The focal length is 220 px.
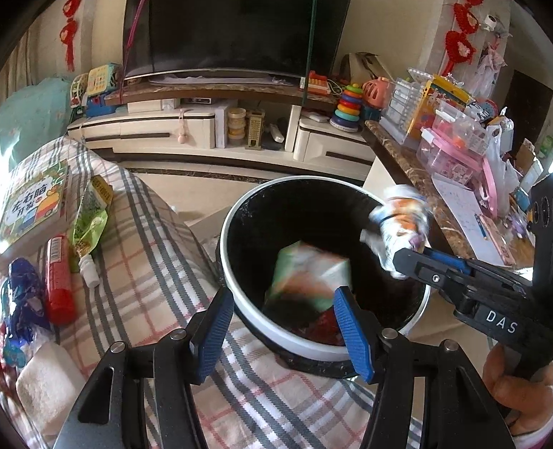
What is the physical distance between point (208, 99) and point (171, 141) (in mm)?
290

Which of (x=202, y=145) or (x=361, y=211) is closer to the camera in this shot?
(x=361, y=211)

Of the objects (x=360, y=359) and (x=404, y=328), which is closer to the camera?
(x=360, y=359)

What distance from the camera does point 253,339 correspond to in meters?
0.145

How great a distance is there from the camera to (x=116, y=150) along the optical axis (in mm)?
974

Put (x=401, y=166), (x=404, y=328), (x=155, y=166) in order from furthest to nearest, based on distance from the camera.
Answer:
(x=155, y=166) → (x=401, y=166) → (x=404, y=328)

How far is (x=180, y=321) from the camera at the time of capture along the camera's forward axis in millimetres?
153

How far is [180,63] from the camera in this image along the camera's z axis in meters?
0.877

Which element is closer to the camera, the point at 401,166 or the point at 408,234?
the point at 408,234

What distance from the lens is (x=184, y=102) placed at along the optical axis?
98.7 cm

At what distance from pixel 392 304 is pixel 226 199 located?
92.1 centimetres

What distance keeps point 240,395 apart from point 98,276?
16.7cm

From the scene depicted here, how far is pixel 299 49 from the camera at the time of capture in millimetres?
842

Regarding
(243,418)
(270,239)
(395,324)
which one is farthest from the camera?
(270,239)

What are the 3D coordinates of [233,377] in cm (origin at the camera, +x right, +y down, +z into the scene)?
(-3.1, 10.7, 12.8)

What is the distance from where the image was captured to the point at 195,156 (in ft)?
3.588

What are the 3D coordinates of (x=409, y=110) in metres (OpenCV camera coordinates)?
(0.421, -0.373, 0.552)

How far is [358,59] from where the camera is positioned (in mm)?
965

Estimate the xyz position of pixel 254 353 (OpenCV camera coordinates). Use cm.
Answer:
(-1.7, 9.1, 13.9)

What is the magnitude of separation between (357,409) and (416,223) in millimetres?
158

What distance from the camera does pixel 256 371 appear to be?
132mm

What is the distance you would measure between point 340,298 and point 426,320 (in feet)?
2.590

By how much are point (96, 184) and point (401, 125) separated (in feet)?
2.640
